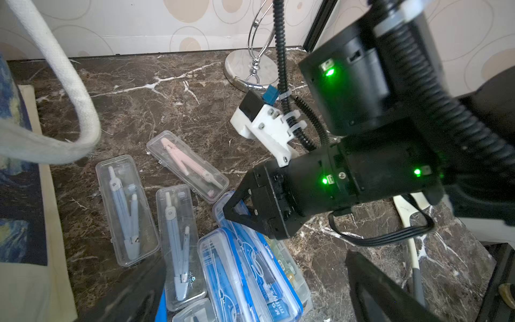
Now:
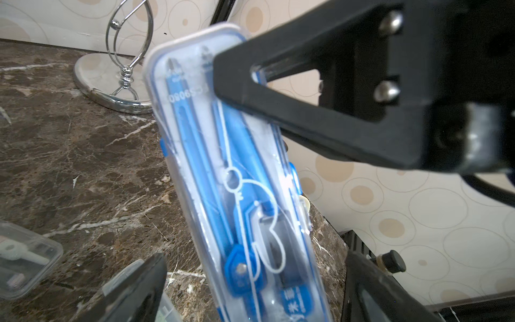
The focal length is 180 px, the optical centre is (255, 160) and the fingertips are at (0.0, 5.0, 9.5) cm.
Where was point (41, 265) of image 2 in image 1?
[220, 189]
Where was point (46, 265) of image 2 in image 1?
[222, 189]
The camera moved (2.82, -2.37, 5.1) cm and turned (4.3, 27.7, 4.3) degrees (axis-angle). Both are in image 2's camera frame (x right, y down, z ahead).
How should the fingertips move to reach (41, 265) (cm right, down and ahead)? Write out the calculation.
Same point in image 1: (220, 189)
Lens distortion: small
With the camera's turn undone = (220, 189) rotated by (-4.3, -27.7, -4.3) degrees = (113, 220)
Shift in x = 113 − 41 = 72 px
Pixels from centre = 113 − 255 = -142 px
Depth = (focal length × move right − pixels from centre × move ahead) / shift = (180 × 2.82 − (-142) × 5.1) / 72 = (507.6 − (-724.2)) / 72 = 1231.8 / 72 = 17.1 cm
Right of the camera ≈ -20.4 cm
Down from the camera ≈ 9.3 cm
From the fingertips = (right, down, depth) − fingertips = (-20.4, 9.3, 17.1) − (0.0, 5.0, 9.5) = (-20.4, 4.3, 7.6) cm
Would closing now pinch that exact spot? no
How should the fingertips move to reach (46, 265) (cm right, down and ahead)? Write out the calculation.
Same point in image 1: (222, 189)
Lens distortion: small
With the camera's turn undone = (222, 189) rotated by (-4.3, -27.7, -4.3) degrees = (116, 219)
Shift in x = 116 − 46 = 70 px
Pixels from centre = 116 − 255 = -139 px
Depth = (focal length × move right − pixels from centre × move ahead) / shift = (180 × 2.82 − (-139) × 5.1) / 70 = (507.6 − (-708.9)) / 70 = 1216.5 / 70 = 17.4 cm
Right of the camera ≈ -20.3 cm
Down from the camera ≈ 9.5 cm
From the fingertips = (right, down, depth) − fingertips = (-20.3, 9.5, 17.4) − (0.0, 5.0, 9.5) = (-20.3, 4.5, 7.9) cm
Would closing now pinch that exact spot? no
